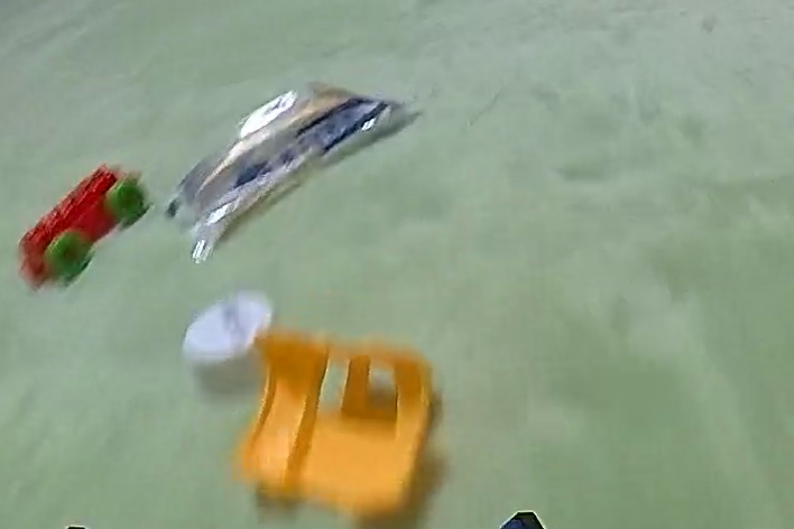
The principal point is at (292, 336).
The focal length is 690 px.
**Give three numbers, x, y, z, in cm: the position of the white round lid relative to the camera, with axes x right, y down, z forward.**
(-2.3, -0.9, 21.7)

